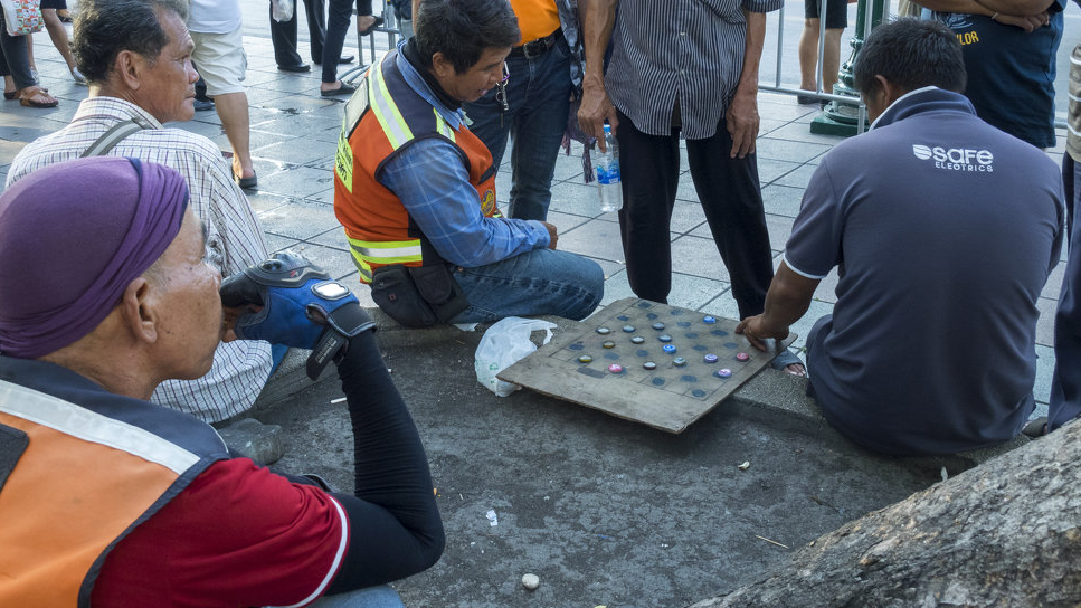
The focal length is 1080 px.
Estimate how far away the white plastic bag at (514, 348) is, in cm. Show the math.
Endpoints: (543, 319), (496, 395)
Real size: about 29.2 cm
Size in pixels = sqrt((543 - 496)^2 + (395 - 319)^2) = 89 px
Distance = focal length * real size / size in pixels = 1080 * 29.2 / 89 = 354.3 cm
